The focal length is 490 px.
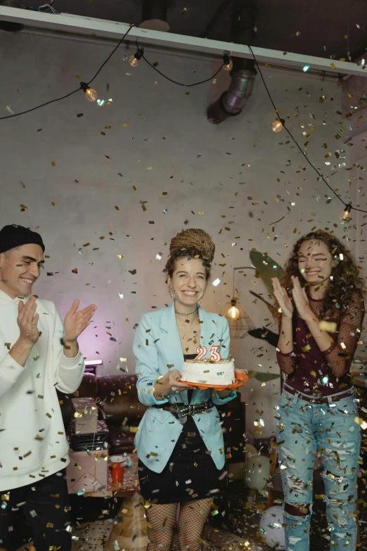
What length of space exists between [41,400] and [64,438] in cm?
20

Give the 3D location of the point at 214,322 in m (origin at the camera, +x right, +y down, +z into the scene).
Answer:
(0.16, 0.24, 2.54)

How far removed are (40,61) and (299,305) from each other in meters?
4.13

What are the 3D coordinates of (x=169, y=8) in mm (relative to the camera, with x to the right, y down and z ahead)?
(-139, -2710, 4957)

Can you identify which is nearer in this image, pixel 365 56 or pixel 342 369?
pixel 342 369

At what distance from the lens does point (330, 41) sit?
18.1 ft

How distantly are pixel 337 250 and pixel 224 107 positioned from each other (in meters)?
3.35

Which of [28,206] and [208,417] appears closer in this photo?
[208,417]

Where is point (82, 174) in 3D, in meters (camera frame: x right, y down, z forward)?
(-1.11, -1.11, 5.38)

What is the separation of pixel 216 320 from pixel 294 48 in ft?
14.6

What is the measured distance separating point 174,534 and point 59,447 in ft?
6.58

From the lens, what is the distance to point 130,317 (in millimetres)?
5555

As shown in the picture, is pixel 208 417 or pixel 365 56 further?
pixel 365 56

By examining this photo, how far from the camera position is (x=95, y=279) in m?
5.46

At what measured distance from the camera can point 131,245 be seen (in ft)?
18.3

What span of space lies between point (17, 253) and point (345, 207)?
5042 mm

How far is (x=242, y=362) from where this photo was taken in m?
5.96

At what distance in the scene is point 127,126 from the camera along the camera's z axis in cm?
552

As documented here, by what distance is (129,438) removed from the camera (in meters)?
4.69

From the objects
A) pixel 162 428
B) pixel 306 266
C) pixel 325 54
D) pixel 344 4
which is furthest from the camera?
pixel 325 54

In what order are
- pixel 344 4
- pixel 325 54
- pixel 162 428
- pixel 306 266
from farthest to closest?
pixel 325 54, pixel 344 4, pixel 306 266, pixel 162 428

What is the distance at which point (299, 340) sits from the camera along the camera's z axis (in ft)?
9.04

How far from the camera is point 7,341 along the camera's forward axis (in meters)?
2.12
